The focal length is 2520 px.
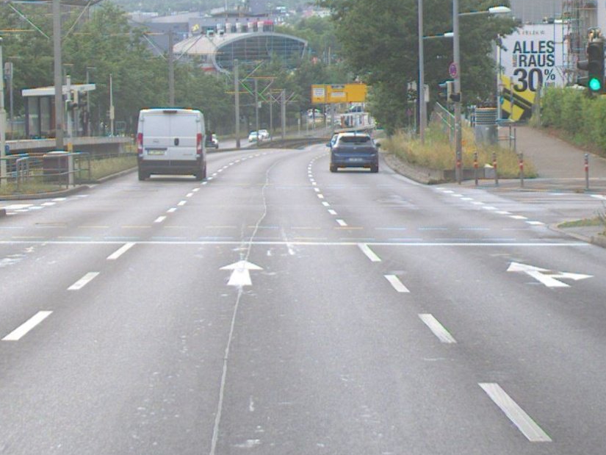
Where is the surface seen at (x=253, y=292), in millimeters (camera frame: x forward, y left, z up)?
(23330, 463, -592)

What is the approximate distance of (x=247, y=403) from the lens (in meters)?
14.1

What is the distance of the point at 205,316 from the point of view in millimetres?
20426

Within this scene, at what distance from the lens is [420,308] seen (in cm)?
2150

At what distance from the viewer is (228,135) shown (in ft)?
254

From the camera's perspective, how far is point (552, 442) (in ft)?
40.8

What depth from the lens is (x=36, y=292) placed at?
22.9m

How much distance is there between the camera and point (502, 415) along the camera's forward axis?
13727 mm

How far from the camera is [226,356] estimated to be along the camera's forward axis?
1686 cm

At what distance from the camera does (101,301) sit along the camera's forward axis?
868 inches
